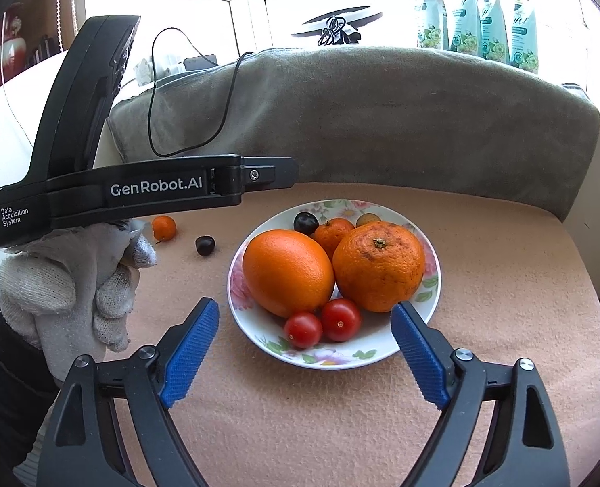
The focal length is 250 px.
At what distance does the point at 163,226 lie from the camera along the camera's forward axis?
0.30 m

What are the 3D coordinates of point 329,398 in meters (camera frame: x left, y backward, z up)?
(-0.020, -0.150, -0.110)

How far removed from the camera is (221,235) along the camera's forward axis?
304 mm

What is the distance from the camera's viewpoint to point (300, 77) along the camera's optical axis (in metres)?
0.23

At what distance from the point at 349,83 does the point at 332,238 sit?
0.17m

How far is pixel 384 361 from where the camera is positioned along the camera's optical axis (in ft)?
0.53

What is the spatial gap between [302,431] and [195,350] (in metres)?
0.10

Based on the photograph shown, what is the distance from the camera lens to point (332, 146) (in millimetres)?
278

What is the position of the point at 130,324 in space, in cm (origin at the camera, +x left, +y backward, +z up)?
(18.6, -21.7, -9.1)

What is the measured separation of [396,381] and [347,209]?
178 millimetres

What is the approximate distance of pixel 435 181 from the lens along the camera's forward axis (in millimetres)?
275

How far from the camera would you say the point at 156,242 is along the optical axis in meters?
0.32

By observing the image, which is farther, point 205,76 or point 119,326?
point 205,76

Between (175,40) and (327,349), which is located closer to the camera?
(327,349)

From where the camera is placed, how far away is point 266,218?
30.9 centimetres

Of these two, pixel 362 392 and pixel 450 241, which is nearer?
pixel 362 392

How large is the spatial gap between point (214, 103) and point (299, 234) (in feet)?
0.77

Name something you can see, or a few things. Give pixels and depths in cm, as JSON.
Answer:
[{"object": "kumquat", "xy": [164, 227], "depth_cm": 30.4}, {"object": "peach cloth", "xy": [302, 417], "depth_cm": 14.1}, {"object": "dark cherry", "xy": [205, 245], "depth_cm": 27.4}]
